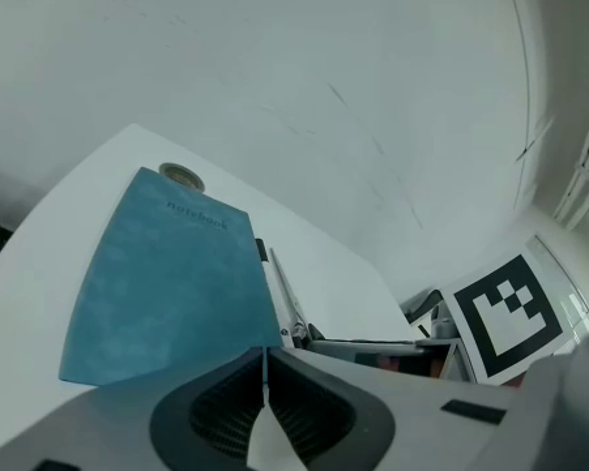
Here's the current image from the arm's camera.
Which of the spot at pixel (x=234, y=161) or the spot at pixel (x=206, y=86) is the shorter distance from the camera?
It's the spot at pixel (x=206, y=86).
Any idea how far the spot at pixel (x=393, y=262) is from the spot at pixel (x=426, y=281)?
That's roughly 0.847 m.
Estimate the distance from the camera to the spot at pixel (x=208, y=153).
About 0.504 m from the camera.
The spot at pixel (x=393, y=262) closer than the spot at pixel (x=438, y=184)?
no
